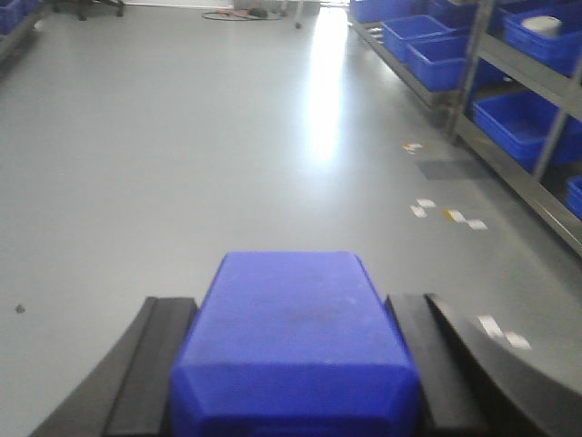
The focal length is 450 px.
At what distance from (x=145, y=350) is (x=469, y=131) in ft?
7.531

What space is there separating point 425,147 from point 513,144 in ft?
1.642

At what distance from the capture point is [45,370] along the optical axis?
1212 mm

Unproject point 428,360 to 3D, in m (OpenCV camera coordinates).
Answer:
(0.028, 0.032, 0.091)

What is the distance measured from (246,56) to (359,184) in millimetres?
1734

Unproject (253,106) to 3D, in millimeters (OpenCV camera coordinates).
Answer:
(-216, -559, 2612)

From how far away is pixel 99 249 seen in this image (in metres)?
1.593

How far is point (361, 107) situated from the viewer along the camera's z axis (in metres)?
2.678

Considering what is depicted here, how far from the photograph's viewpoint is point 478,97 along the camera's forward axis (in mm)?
2208

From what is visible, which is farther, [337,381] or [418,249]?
[418,249]

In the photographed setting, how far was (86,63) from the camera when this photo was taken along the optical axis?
296.0 cm

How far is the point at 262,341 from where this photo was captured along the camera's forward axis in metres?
0.085

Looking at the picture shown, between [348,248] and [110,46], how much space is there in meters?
2.543

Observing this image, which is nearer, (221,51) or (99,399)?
(99,399)

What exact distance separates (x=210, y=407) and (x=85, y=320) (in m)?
1.445

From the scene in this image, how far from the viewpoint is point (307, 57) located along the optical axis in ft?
10.969

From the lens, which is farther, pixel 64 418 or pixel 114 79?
pixel 114 79

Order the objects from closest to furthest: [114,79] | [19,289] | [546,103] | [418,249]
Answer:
1. [19,289]
2. [418,249]
3. [546,103]
4. [114,79]

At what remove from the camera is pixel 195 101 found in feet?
8.588

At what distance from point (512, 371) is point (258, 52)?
11.565 ft

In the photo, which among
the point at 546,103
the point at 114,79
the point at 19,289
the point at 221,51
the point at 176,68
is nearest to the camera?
the point at 19,289

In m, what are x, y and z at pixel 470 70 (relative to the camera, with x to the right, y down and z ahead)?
(0.863, -0.633, 2.160)

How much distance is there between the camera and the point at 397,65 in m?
2.712
